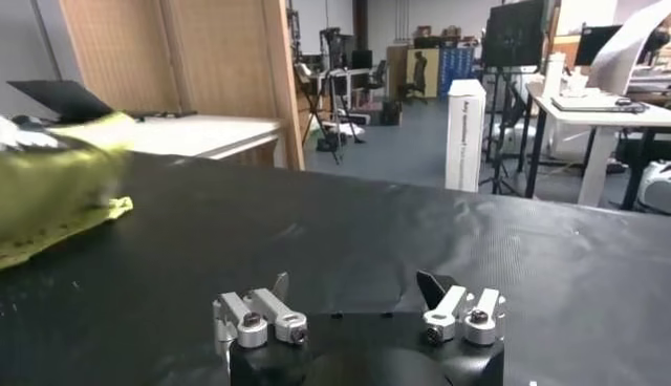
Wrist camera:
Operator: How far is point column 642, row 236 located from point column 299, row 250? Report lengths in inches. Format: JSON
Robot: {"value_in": 17.3}
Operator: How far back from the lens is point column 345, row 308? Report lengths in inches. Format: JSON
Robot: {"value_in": 13.3}
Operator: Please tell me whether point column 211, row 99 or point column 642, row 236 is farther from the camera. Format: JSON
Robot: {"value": "point column 211, row 99"}
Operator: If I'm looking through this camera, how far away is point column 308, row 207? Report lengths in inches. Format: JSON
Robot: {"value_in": 22.4}
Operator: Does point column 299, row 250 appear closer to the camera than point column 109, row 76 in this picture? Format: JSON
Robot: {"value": true}
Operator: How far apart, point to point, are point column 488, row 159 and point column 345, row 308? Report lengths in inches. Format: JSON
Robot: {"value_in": 133.6}
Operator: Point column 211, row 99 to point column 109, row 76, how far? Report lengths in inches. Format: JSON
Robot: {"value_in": 28.9}
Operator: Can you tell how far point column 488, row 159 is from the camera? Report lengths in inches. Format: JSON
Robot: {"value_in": 132.3}
